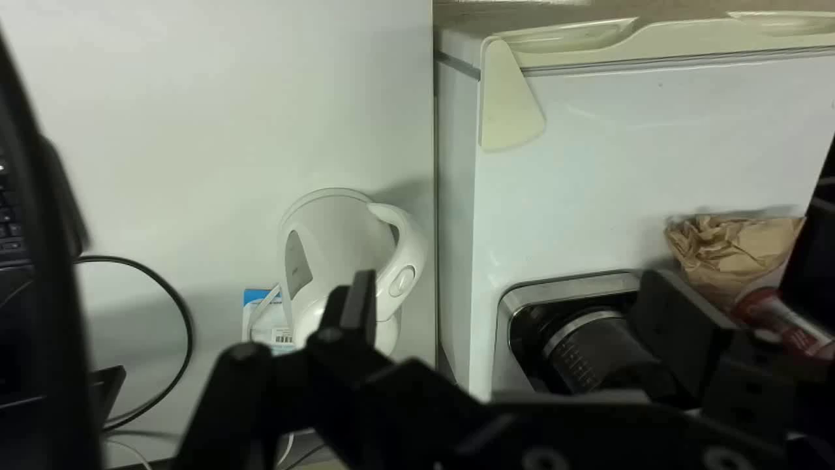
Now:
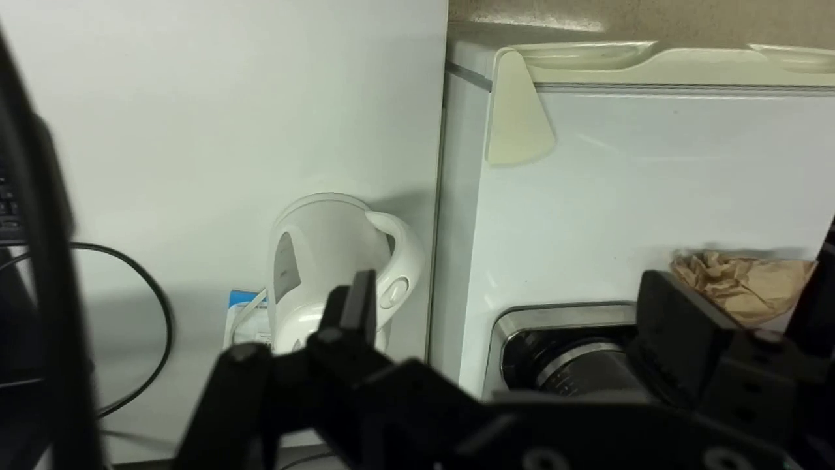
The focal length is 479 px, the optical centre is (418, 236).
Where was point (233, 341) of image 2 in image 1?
[250, 337]
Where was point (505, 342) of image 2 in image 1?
[511, 318]
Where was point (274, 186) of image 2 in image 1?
[277, 186]
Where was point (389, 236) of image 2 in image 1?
[392, 226]
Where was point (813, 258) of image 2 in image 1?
[802, 214]
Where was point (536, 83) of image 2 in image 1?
[523, 68]
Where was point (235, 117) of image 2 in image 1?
[233, 122]
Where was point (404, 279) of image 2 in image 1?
[410, 267]
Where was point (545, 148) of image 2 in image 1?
[536, 130]
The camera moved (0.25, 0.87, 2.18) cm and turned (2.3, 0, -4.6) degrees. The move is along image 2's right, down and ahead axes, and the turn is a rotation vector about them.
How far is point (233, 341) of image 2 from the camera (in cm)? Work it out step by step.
Same point in image 1: (250, 337)
Lens distortion: small
Corrected for the turn = (250, 337) rotated by (-2.3, 0, 4.6) degrees = (240, 343)
Disparity in x = 240 - 233 = 7 px, too small to triangulate
Depth ~ 69.3 cm
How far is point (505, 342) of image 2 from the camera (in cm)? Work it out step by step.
Same point in image 1: (511, 318)
Lens distortion: small
Corrected for the turn = (511, 318) rotated by (-2.3, 0, 4.6) degrees = (504, 345)
Disparity in y = 345 - 342 = 3 px, too small to triangulate
Depth ~ 58.5 cm
